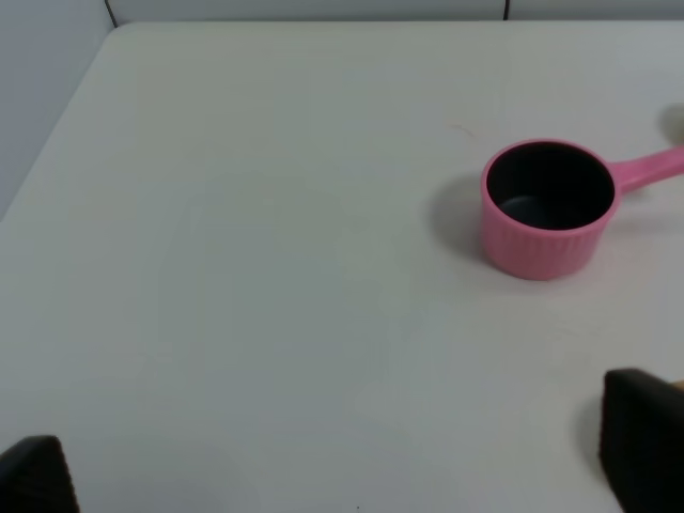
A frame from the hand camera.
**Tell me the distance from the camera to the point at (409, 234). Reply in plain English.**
I'd estimate 484 mm.

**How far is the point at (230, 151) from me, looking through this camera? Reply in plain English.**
Maybe 558 mm.

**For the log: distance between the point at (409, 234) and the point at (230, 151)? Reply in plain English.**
Just about 180 mm.

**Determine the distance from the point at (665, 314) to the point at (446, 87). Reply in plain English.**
It comes to 282 mm.

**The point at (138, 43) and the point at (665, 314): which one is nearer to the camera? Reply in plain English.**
The point at (665, 314) is nearer.

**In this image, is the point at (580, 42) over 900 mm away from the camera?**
No.

